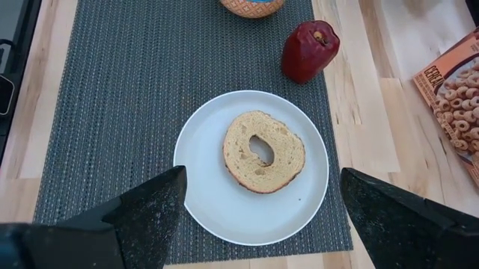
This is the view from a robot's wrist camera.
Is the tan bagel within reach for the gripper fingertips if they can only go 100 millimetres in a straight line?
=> No
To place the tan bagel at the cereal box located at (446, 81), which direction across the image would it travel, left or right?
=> Right
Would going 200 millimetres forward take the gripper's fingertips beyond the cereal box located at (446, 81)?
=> No
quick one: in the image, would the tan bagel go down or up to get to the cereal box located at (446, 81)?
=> Up
